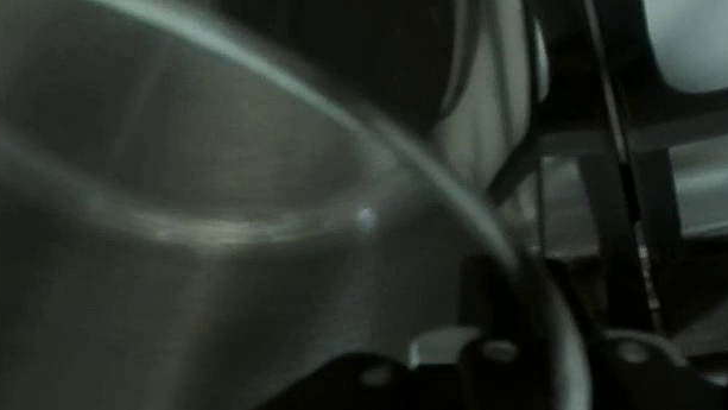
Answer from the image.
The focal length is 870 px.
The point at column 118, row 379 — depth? That's 224 millimetres.
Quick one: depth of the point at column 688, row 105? About 225 millimetres from the camera.
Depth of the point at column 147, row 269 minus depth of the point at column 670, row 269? Looks like -65 millimetres.
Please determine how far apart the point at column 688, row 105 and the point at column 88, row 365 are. It comes to 169 millimetres.
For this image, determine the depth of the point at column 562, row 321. Depth: 139 millimetres.
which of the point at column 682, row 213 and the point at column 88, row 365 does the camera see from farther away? It's the point at column 682, row 213.
